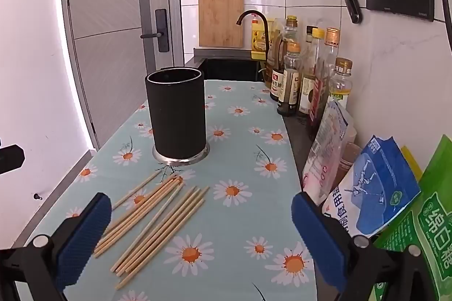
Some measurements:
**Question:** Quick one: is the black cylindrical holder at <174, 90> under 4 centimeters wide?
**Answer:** No.

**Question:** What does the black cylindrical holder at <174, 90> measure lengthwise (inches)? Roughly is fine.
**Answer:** 8

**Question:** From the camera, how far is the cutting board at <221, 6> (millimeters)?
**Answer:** 1094

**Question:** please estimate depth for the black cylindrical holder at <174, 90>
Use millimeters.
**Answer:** 357

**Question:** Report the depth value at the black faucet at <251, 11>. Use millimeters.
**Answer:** 937

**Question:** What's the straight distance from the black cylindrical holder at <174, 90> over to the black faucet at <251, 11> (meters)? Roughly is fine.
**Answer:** 0.83

